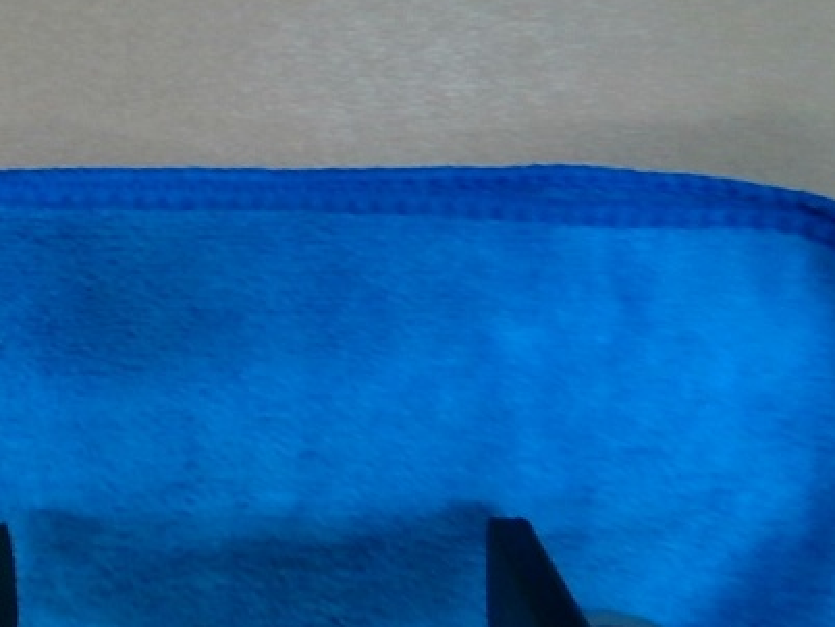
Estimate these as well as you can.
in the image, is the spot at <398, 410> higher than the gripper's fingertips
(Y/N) Y
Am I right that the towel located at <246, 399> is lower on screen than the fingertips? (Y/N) N
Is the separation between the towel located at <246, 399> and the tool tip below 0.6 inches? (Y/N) N
